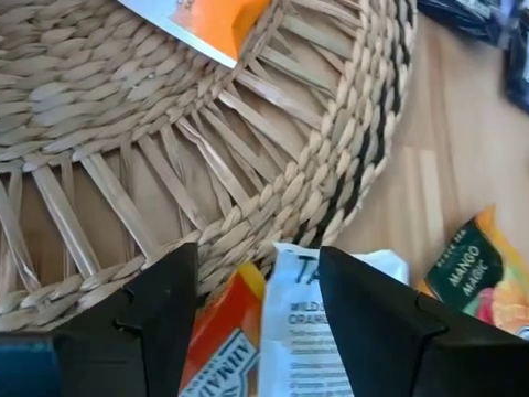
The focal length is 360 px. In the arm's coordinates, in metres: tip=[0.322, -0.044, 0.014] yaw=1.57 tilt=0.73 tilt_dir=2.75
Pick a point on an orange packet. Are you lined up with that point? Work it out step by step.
Orange packet: at (220, 371)
Spot straight below the gripper: (260, 265)
Gap right in the picture: about -0.012 m
Gap up in the picture: about -0.031 m
Picture right, in the arm's axes = (cos(yaw), sin(yaw)) = (cos(1.57), sin(1.57)) = (0.001, 1.000)
Picture up, in the arm's axes = (-sin(yaw), cos(yaw)) = (-1.000, 0.001)
Move = gap right * picture right + gap up * picture up = -0.012 * (0.001, 1.000) + (-0.031) * (-1.000, 0.001) = (0.031, -0.012) m
Goal = tip + move = (0.322, -0.044) + (0.031, -0.012) = (0.353, -0.056) m
Distance to move = sqrt(0.031^2 + (-0.012)^2) = 0.033 m
Lined up (within 0.02 m)? 0.033 >= 0.02, so no
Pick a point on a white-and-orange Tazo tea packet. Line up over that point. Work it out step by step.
White-and-orange Tazo tea packet: at (211, 23)
Spot straight below the gripper: (260, 265)
Gap right in the picture: about -0.020 m
Gap up in the picture: about 0.082 m
Picture right, in the arm's axes = (cos(yaw), sin(yaw)) = (cos(1.57), sin(1.57)) = (0.001, 1.000)
Picture up, in the arm's axes = (-sin(yaw), cos(yaw)) = (-1.000, 0.001)
Move = gap right * picture right + gap up * picture up = -0.020 * (0.001, 1.000) + 0.082 * (-1.000, 0.001) = (-0.082, -0.020) m
Goal = tip + move = (0.322, -0.044) + (-0.082, -0.020) = (0.240, -0.064) m
Distance to move = sqrt((-0.082)^2 + (-0.020)^2) = 0.084 m
Already lined up (within 0.02 m)? 0.084 >= 0.02, so no
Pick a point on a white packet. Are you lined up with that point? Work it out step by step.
White packet: at (287, 379)
Spot straight below the gripper: (260, 265)
Gap right in the picture: about 0.009 m
Gap up in the picture: about -0.034 m
Picture right, in the arm's axes = (cos(yaw), sin(yaw)) = (cos(1.57), sin(1.57)) = (0.001, 1.000)
Picture up, in the arm's axes = (-sin(yaw), cos(yaw)) = (-1.000, 0.001)
Move = gap right * picture right + gap up * picture up = 0.009 * (0.001, 1.000) + (-0.034) * (-1.000, 0.001) = (0.034, 0.009) m
Goal = tip + move = (0.322, -0.044) + (0.034, 0.009) = (0.356, -0.035) m
Distance to move = sqrt(0.034^2 + 0.009^2) = 0.035 m
Lined up (within 0.02 m)? 0.035 >= 0.02, so no
